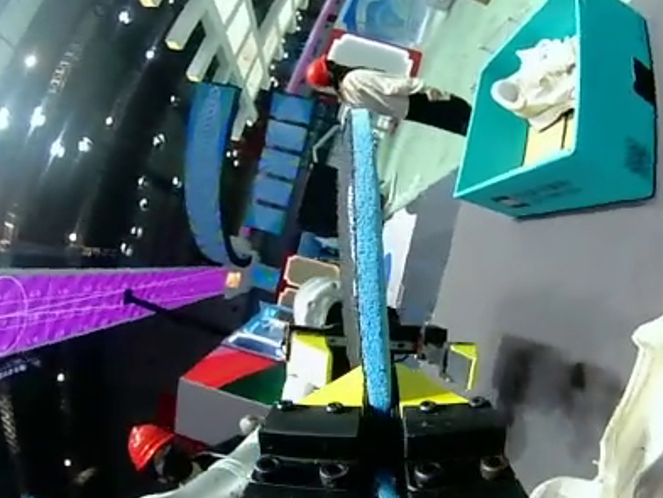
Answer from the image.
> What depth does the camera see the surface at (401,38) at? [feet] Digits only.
22.5
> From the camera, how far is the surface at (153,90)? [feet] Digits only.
20.2
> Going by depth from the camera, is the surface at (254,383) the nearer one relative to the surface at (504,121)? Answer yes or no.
No.
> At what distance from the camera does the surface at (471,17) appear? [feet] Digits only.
13.6
